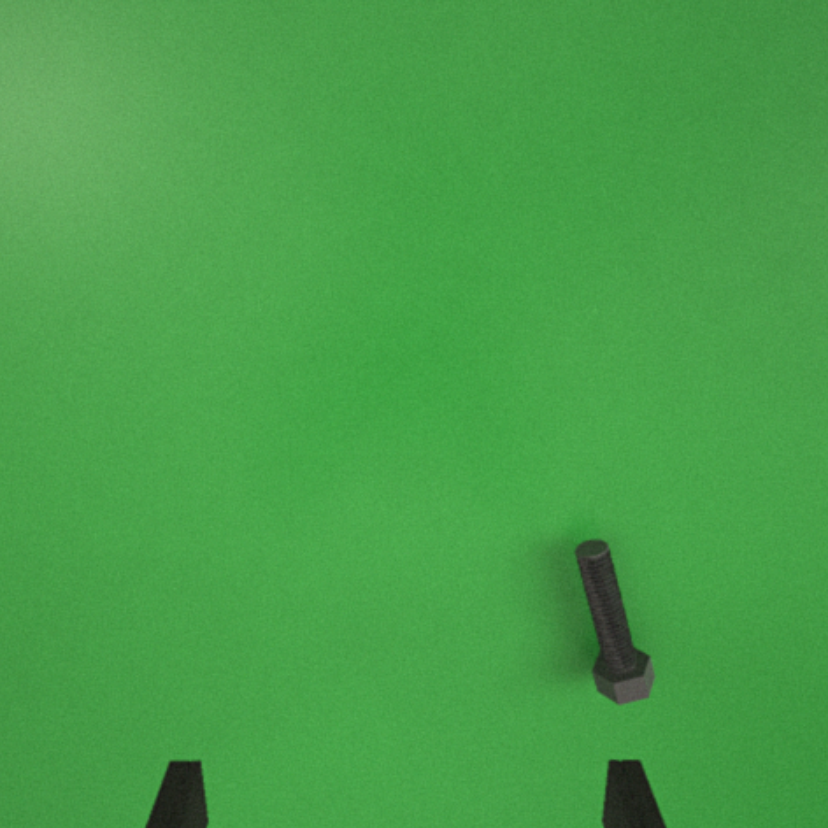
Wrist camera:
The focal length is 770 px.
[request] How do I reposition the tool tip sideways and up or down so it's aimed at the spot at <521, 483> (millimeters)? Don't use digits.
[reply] right: twenty-seven millimetres; up: thirty millimetres
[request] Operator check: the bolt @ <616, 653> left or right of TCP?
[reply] right
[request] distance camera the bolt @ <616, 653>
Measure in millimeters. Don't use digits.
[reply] one hundred eighty-one millimetres
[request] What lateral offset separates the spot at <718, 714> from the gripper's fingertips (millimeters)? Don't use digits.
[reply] right: eighty-one millimetres
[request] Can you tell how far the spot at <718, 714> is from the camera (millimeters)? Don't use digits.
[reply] one hundred ninety-eight millimetres
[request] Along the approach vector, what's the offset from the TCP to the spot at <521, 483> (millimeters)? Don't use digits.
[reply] sixty millimetres
